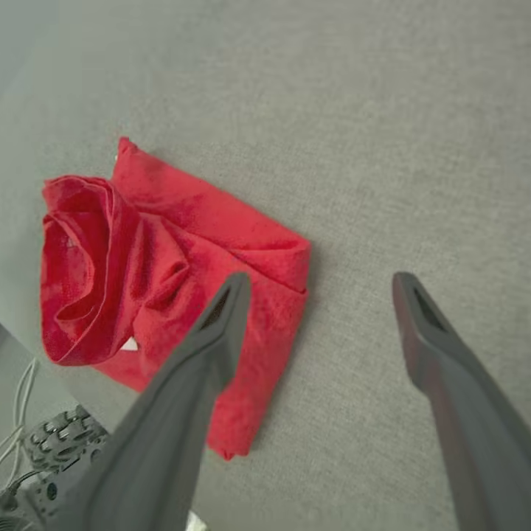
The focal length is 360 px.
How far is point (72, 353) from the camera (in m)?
0.211
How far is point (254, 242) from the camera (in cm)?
23.5
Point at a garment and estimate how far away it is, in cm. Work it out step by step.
Position in the image: (149, 234)
Edge pixels: (112, 378), (218, 189)
Size in pixels = √((218 - 112)² + (378 - 189)²) = 217 px
True size ≈ 15.0 cm
Depth = focal length · true size / size in pixels = 360 · 15.0 / 217 = 24.9 cm
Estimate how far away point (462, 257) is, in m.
0.198
